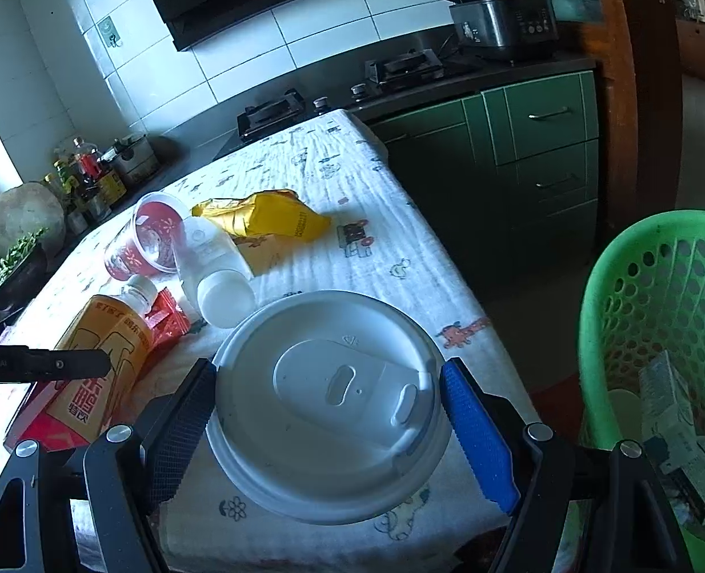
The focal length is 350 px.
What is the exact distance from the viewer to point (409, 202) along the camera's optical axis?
306 millimetres

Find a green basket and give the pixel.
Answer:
(671,340)

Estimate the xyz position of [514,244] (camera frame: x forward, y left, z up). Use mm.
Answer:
(1026, -514, 126)

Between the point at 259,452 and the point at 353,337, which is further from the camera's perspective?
the point at 353,337

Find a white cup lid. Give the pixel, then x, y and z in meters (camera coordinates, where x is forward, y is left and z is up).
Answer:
(328, 408), at (0.109, 0.007, -0.040)

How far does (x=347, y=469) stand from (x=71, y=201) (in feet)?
4.288

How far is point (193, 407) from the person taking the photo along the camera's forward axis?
9.0cm

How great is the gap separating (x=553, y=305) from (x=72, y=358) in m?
1.242

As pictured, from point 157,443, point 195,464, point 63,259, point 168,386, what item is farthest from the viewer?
point 63,259

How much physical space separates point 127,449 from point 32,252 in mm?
1047

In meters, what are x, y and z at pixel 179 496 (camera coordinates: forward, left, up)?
(0.150, 0.092, -0.116)

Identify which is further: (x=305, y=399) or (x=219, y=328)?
(x=219, y=328)

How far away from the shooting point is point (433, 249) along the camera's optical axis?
244 millimetres

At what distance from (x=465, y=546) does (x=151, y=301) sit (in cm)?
28.1

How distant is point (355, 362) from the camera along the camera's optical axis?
0.118m

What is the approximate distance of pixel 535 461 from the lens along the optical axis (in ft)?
0.222

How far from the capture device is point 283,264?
0.293 metres

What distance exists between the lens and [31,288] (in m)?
0.659

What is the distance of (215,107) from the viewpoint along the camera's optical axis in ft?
3.750
